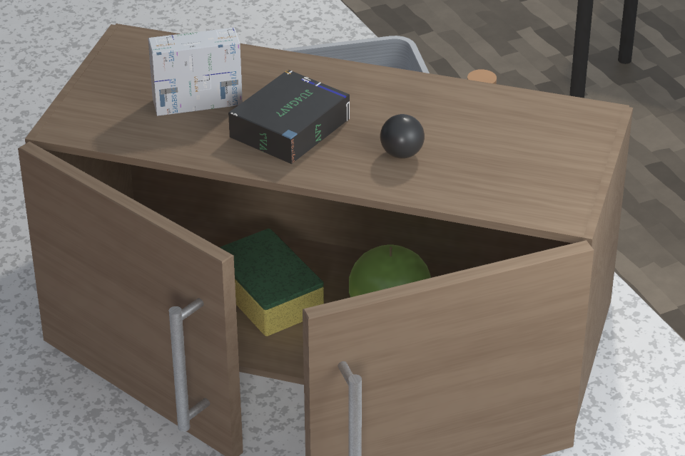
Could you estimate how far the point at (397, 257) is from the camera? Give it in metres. 1.79 m
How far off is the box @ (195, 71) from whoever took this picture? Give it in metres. 1.70 m
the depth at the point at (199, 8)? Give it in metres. 2.32 m
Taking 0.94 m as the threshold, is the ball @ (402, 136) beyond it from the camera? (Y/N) Y
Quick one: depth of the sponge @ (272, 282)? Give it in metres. 1.82 m
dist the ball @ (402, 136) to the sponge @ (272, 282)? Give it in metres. 0.26 m
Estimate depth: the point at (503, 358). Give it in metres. 1.60 m
